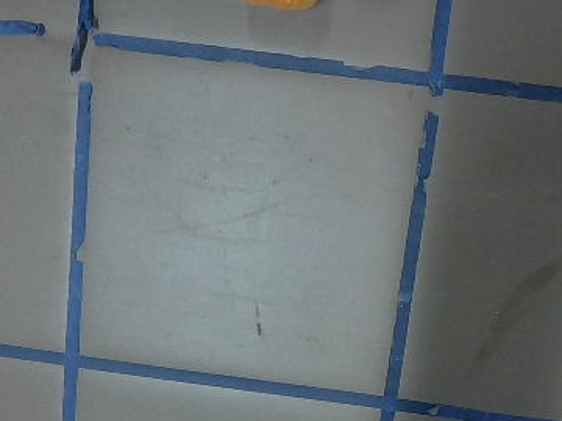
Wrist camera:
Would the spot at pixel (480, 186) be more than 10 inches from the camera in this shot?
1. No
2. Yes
2
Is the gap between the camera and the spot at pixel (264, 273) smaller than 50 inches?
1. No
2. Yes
2
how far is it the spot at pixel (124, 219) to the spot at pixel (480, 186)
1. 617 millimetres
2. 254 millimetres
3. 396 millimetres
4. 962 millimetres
2
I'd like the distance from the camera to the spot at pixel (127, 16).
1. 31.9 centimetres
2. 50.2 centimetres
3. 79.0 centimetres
2
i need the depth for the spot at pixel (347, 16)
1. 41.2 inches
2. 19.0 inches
2
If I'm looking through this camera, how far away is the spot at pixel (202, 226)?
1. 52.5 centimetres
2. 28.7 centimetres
1
